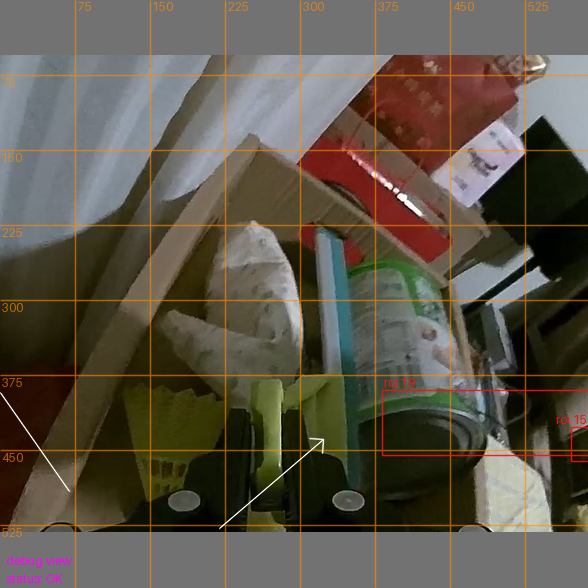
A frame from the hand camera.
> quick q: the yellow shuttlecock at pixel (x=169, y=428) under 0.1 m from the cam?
No
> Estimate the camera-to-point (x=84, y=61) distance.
0.175 m
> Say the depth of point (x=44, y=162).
0.220 m
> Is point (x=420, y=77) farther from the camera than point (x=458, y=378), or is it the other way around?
Point (x=420, y=77)
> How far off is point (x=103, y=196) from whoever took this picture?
0.252 m
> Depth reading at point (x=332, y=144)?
0.526 m
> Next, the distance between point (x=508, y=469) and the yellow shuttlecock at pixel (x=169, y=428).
0.458 m
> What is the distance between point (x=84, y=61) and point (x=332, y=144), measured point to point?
0.394 m
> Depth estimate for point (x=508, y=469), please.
0.441 m
